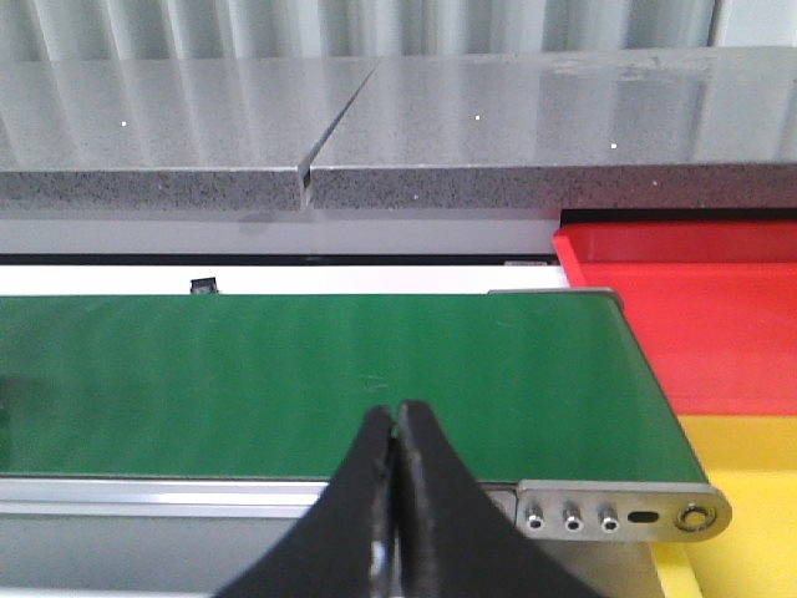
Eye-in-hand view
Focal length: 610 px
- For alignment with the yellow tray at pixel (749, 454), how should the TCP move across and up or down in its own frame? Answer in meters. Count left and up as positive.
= (-0.184, -0.128)
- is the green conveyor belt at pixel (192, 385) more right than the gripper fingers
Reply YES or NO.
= NO
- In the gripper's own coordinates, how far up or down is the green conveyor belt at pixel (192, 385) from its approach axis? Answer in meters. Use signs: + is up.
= -0.083
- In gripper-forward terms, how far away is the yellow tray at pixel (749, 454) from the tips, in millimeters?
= 179
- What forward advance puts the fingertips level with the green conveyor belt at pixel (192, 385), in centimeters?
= 16.9
